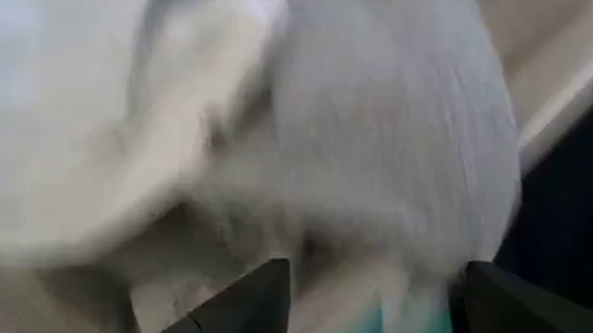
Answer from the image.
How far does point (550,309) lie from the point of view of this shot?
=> 2.9 inches
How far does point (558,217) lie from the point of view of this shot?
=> 9.2 inches
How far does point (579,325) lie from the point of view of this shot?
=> 2.6 inches
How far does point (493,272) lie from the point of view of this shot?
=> 3.6 inches
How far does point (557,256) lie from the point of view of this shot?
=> 8.9 inches
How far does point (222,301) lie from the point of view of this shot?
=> 3.2 inches
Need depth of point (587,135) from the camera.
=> 9.6 inches
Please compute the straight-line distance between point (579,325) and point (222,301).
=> 2.3 inches
